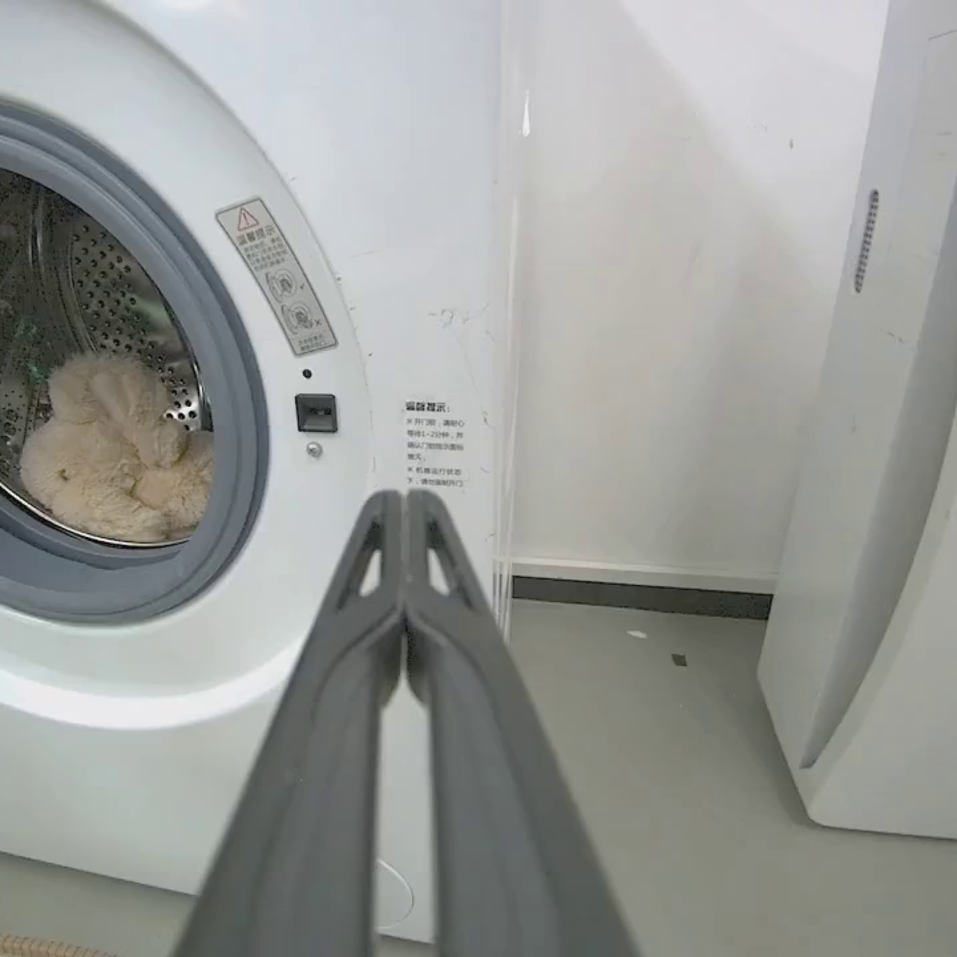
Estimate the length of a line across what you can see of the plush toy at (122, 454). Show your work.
Real size: about 15.3 cm
Edge pixels: (92, 532), (154, 373)
Size in pixels = sqrt((154 - 92)^2 + (532 - 373)^2) = 171 px
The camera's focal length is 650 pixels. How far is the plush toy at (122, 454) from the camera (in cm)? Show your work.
Distance from the camera = focal length * real size / size in pixels = 650 * 15.3 / 171 = 58.2 cm
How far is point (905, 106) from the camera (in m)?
0.452
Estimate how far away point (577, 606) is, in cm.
98.3
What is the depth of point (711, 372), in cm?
77.8
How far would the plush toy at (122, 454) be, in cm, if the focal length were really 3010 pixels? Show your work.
Distance from the camera = focal length * real size / size in pixels = 3010 * 15.3 / 171 = 269.3 cm
